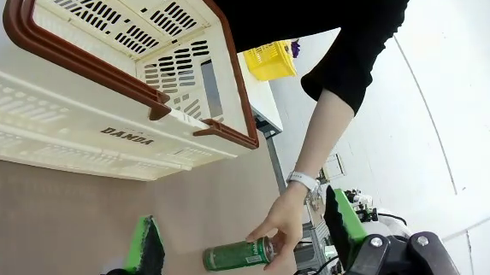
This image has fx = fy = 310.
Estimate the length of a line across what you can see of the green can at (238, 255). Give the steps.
Real span ≈ 4.8 cm
Edge pixels: (236, 242), (241, 267)
Span in pixels = √((241 − 236)² + (267 − 242)²) = 25 px
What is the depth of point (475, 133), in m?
2.88
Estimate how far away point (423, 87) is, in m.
3.25
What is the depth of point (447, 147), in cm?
302.9
